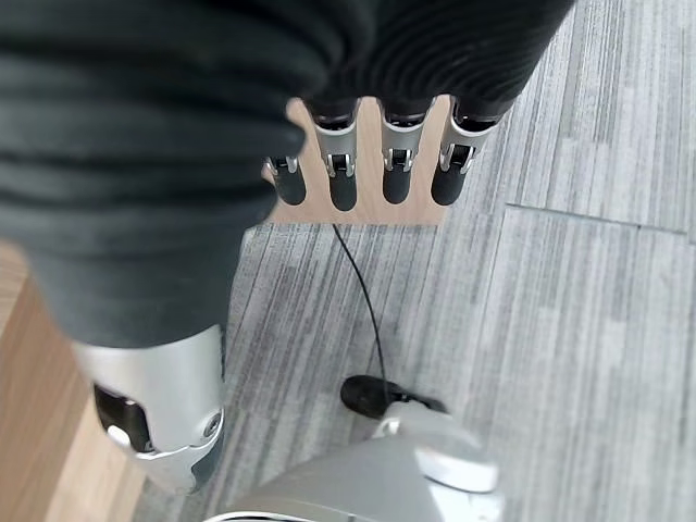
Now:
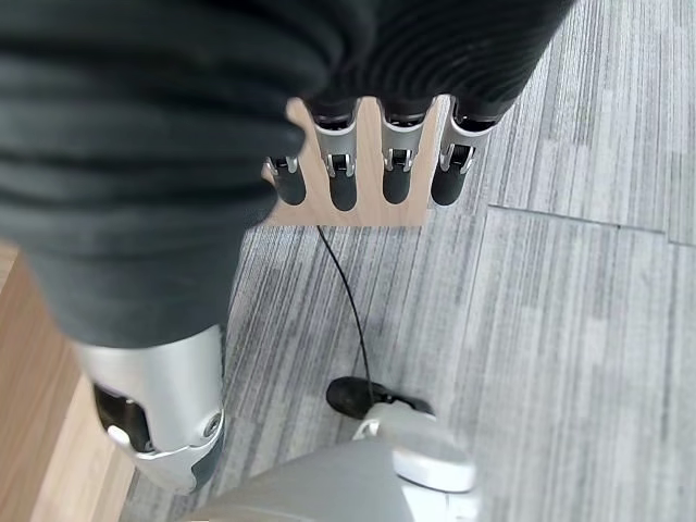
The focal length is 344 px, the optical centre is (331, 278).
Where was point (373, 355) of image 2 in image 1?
[388, 354]
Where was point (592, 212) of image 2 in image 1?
[611, 212]
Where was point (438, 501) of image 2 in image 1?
[462, 501]
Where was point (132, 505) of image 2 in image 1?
[147, 497]
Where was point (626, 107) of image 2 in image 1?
[648, 105]
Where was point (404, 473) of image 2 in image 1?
[428, 472]
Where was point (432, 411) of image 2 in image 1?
[447, 411]
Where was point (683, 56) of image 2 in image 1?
out of view
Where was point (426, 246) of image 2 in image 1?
[442, 245]
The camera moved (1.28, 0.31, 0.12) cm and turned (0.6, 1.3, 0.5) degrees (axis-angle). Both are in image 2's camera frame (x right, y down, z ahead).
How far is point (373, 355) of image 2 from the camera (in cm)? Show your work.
Match in image 1: (388, 354)
Lens distortion: small
With the camera's turn undone = (388, 354) rotated by (-0.6, -1.3, -0.5) degrees = (381, 357)
Disparity in x = 381 - 373 = 8 px, too small to triangulate
Estimated depth: about 61.0 cm
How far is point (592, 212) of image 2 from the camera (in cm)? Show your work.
Match in image 1: (611, 212)
Lens distortion: small
With the camera's turn undone = (611, 212) rotated by (-0.6, -1.3, -0.5) degrees = (597, 215)
Disparity in x = 597 - 592 = 5 px, too small to triangulate
Estimated depth: about 60.9 cm
